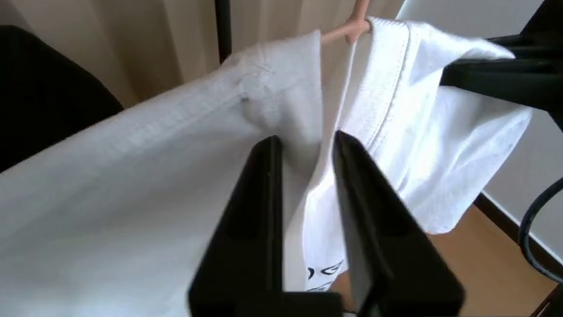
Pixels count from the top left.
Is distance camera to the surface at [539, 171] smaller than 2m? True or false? True.
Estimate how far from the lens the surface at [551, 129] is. Approx. 1.072m.
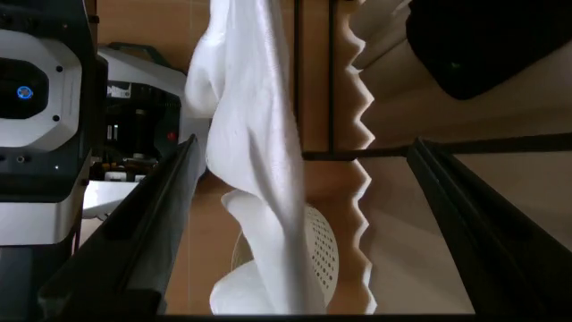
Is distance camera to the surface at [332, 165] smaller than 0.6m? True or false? False.
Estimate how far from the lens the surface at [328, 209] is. Approx. 1.261m.
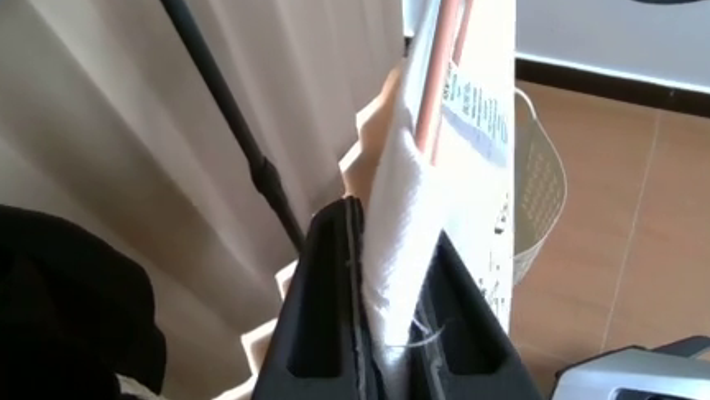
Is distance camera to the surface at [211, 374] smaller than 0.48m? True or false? False.
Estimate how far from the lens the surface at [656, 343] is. Approx. 1.243m.
